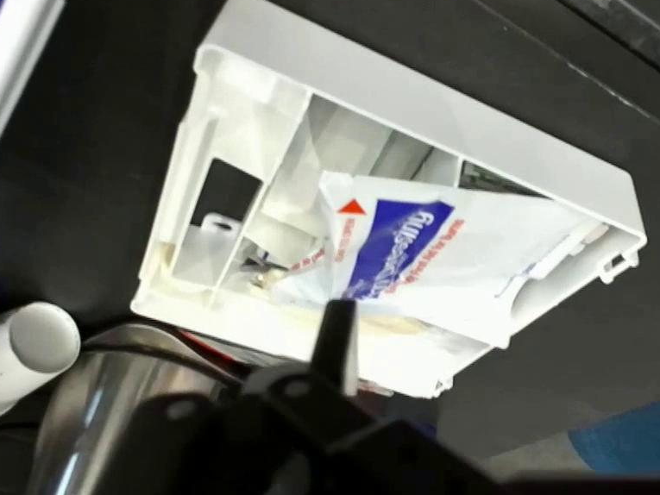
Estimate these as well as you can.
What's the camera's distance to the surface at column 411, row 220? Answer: 26.2 centimetres or so.
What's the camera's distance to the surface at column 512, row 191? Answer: 27.9 centimetres or so.
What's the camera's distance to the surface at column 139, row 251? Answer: 42.9 centimetres or so.
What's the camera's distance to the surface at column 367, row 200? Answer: 24.8 centimetres or so.
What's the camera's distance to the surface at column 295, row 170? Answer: 30.1 centimetres or so.
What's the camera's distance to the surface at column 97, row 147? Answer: 35.3 centimetres or so.
